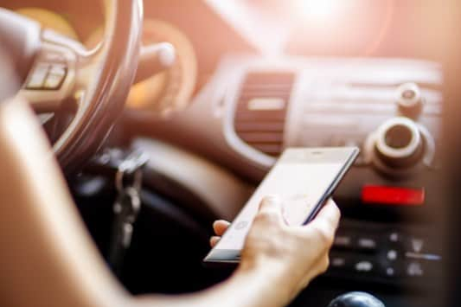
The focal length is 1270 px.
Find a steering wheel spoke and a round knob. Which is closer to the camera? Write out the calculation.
Steering wheel spoke: pixel (55, 73), depth ≈ 114.1 cm
Round knob: pixel (399, 143), depth ≈ 131.0 cm
Depths: 114.1 < 131.0
Closer: steering wheel spoke
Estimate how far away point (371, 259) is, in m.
1.309
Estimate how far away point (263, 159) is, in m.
1.395
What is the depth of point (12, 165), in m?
0.776
